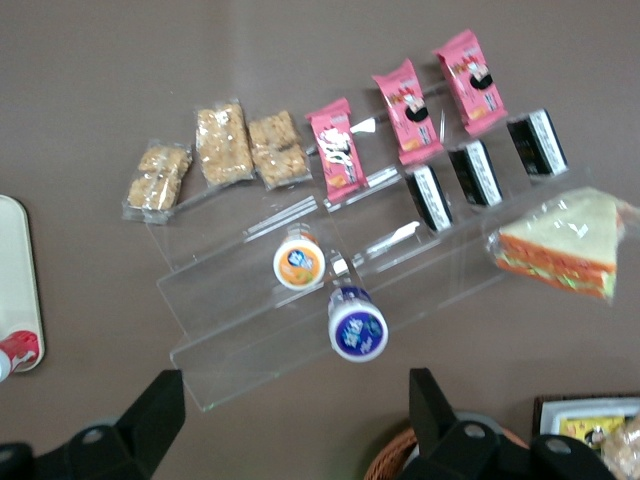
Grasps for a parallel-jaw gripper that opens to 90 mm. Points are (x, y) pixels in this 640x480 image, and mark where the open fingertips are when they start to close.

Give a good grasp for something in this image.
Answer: [[266, 256], [332, 265]]

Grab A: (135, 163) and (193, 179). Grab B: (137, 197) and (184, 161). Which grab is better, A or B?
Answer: A

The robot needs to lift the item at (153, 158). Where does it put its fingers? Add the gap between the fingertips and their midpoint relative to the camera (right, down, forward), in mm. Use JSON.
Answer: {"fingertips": [[130, 174], [190, 184]], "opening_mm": 85, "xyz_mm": [-231, -86, 543]}

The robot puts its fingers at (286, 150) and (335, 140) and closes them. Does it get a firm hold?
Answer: No

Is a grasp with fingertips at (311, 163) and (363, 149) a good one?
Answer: Yes

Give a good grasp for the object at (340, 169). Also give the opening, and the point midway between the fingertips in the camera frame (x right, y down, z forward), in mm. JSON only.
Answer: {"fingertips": [[311, 156], [359, 144]], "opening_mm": 67, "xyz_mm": [15, -123, 527]}

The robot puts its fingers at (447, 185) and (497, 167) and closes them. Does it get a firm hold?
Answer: Yes

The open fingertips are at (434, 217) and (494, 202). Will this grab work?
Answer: No

